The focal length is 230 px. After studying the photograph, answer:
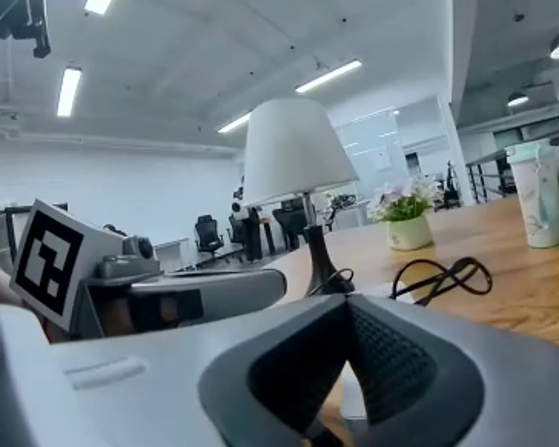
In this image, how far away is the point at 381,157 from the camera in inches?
151.90

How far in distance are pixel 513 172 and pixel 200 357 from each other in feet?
1.578

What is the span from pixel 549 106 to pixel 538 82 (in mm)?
809

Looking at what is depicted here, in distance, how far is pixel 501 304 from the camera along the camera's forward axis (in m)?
0.192

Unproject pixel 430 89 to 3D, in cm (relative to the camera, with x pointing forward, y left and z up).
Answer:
(302.8, -257.5, 234.2)

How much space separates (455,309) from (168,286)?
0.992 feet

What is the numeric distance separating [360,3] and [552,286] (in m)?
3.900

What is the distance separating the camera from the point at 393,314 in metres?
0.086

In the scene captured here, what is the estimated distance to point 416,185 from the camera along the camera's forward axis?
0.478 meters

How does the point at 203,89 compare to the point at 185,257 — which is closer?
the point at 203,89

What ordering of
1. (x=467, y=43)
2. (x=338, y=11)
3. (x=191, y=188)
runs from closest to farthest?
(x=467, y=43) → (x=338, y=11) → (x=191, y=188)

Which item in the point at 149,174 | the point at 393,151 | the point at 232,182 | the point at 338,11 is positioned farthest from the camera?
the point at 232,182

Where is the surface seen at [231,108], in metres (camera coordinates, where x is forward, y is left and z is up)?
(5.143, 1.242, 2.625)

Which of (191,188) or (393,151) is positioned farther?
(191,188)

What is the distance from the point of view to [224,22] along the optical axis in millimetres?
2649

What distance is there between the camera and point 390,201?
0.509 m

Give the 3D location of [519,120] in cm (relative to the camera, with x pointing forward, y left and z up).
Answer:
(322.7, -565.5, 232.3)

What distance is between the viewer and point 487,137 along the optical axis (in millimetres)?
3871

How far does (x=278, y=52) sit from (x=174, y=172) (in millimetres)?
3441

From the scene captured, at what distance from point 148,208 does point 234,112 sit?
2788 mm

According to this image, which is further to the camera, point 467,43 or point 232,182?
point 232,182

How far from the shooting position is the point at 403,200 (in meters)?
0.508

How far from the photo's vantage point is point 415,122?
3.764m
